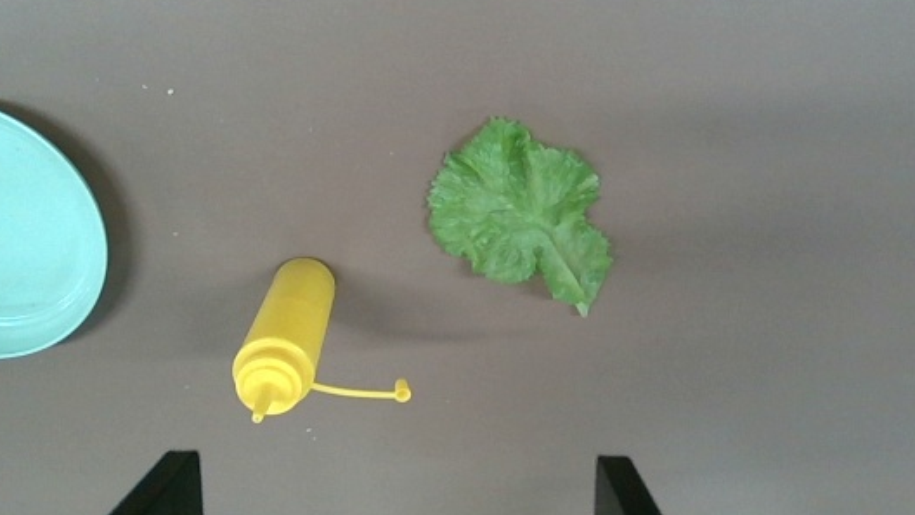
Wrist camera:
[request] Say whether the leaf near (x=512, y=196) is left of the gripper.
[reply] no
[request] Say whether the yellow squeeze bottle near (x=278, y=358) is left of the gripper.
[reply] yes
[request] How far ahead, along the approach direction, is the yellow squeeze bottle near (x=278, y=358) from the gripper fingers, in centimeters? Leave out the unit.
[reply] 21.4
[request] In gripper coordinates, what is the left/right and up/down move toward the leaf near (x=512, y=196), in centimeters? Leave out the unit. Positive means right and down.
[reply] 6.0, -4.3
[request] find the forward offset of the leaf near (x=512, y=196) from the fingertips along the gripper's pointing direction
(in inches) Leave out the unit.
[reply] 13.3
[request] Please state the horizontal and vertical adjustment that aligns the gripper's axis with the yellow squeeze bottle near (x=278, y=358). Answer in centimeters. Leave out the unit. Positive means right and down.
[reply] -8.4, 4.0
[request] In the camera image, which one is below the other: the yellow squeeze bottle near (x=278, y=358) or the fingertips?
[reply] the fingertips
